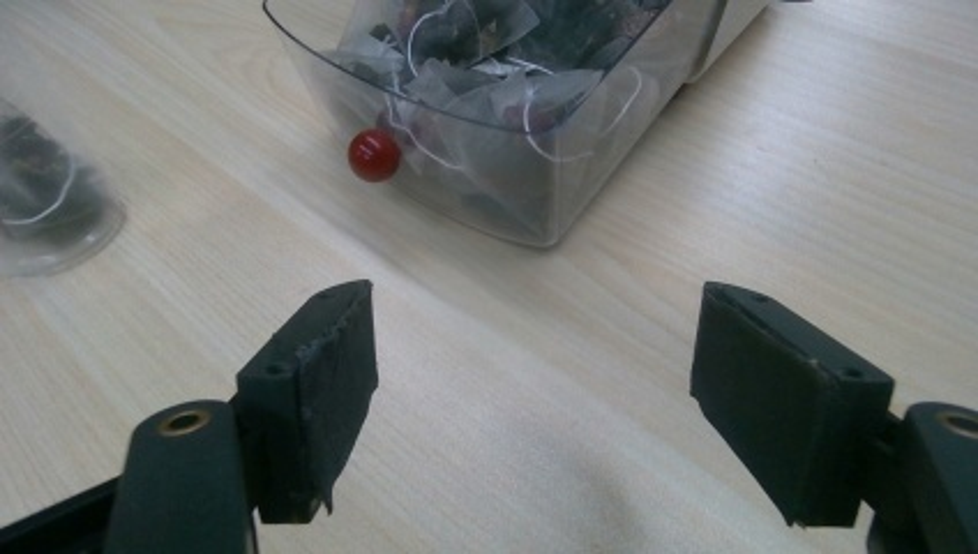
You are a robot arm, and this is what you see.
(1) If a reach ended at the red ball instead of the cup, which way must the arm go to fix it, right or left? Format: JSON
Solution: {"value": "left"}
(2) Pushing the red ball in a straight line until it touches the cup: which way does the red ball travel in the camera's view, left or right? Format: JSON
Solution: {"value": "left"}
